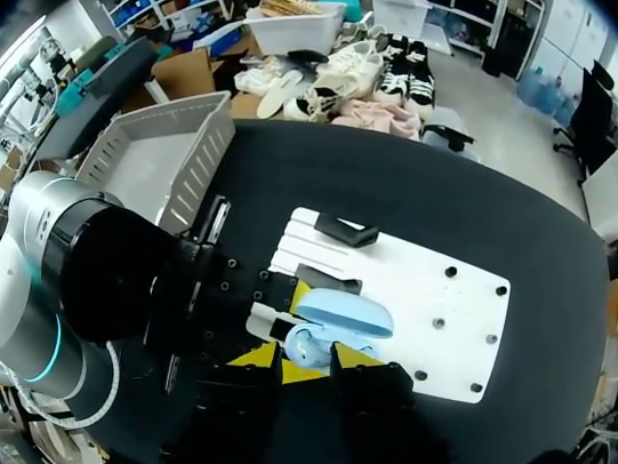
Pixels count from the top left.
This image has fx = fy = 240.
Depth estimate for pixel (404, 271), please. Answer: ~10.0 in
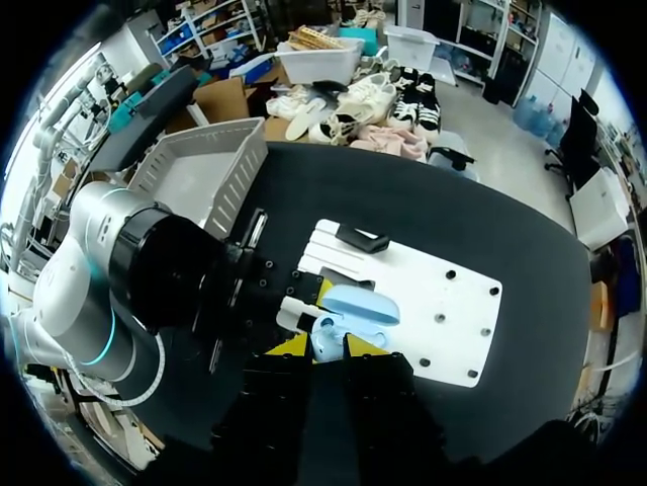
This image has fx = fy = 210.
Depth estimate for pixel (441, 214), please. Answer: ~11.8 in
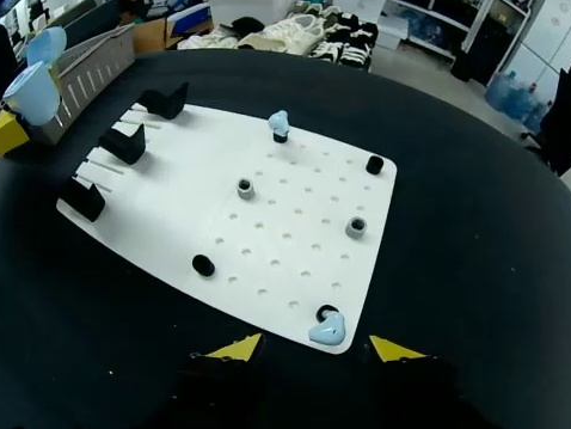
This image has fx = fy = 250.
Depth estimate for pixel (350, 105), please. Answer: ~9.9 in
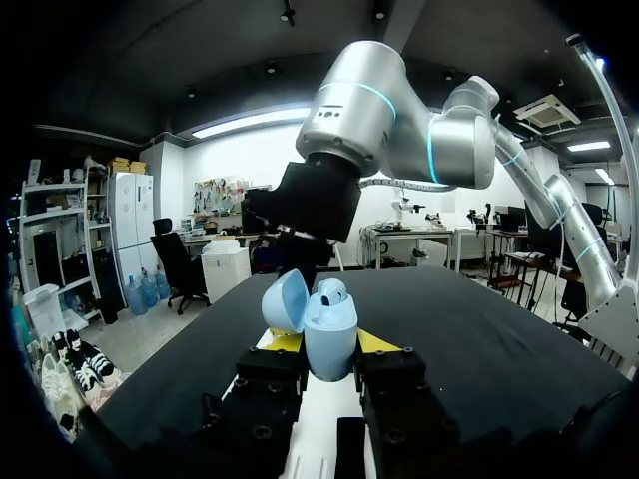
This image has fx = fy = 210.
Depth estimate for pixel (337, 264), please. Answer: ~127.6 in
